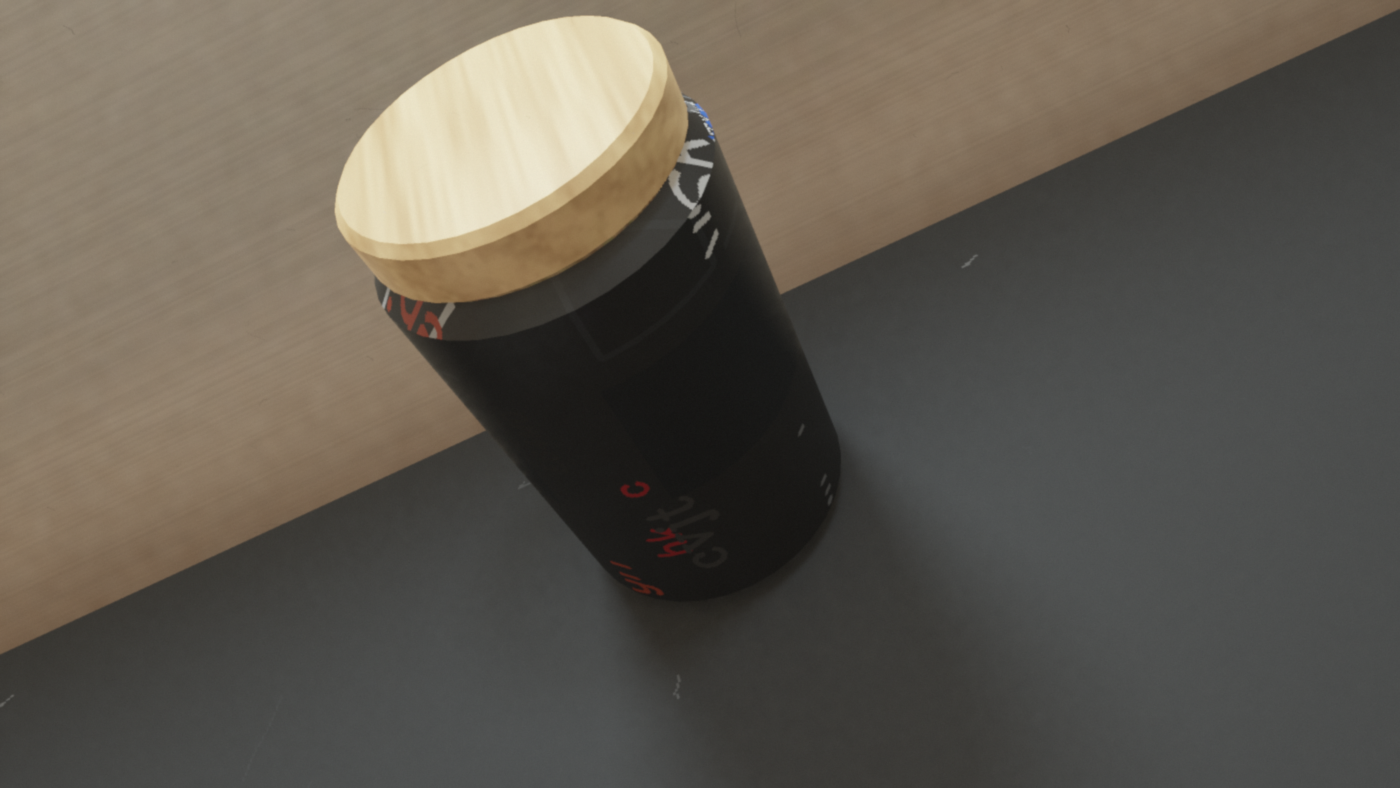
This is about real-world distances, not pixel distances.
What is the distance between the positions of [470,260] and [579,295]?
2.0 cm

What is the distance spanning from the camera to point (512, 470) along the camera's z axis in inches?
12.33

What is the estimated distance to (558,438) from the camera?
0.199 meters

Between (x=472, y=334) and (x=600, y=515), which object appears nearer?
(x=472, y=334)

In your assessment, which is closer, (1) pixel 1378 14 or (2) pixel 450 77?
(2) pixel 450 77

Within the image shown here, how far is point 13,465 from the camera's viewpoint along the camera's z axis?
1.334ft

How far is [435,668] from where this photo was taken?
27.4 cm

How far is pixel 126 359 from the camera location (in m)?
0.386

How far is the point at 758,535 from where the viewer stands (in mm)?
236

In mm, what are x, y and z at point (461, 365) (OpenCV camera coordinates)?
(-46, -6, 187)

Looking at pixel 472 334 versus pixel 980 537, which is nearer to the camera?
pixel 472 334

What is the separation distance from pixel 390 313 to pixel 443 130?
3.8cm

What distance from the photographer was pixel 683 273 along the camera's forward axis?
182 millimetres

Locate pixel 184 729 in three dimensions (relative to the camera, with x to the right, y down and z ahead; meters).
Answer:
(-0.157, 0.102, 0.293)

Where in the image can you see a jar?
(599,302)

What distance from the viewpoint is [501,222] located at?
0.162 m

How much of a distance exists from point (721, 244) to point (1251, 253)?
0.167 m

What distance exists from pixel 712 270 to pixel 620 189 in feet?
0.094
